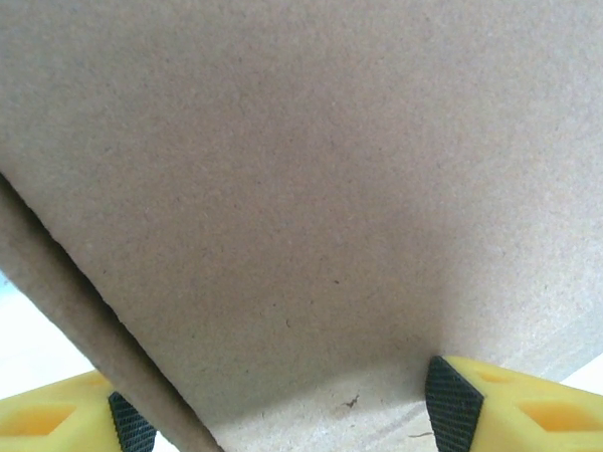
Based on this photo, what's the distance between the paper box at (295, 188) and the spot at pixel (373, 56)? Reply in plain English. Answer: A string stretched from the paper box at (295, 188) to the spot at pixel (373, 56) would measure 0.024 m.
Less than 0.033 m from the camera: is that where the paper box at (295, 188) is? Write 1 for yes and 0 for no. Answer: 0
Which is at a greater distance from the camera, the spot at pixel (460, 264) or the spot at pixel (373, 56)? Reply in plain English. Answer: When the spot at pixel (460, 264) and the spot at pixel (373, 56) are compared by camera distance, the farther is the spot at pixel (460, 264).
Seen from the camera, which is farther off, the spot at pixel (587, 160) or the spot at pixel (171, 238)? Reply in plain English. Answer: Given the spot at pixel (587, 160) and the spot at pixel (171, 238), the farther one from the lens is the spot at pixel (587, 160).
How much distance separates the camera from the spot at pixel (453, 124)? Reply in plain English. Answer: The depth of the spot at pixel (453, 124) is 0.070 m.
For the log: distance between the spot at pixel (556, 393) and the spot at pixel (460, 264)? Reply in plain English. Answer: The 3D distance between the spot at pixel (556, 393) and the spot at pixel (460, 264) comes to 0.028 m.
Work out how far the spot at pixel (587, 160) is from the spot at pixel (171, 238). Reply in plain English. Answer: Measured in 3D, the distance from the spot at pixel (587, 160) to the spot at pixel (171, 238) is 0.086 m.
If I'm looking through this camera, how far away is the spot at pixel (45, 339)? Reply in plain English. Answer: The camera is separated from the spot at pixel (45, 339) by 0.112 m.
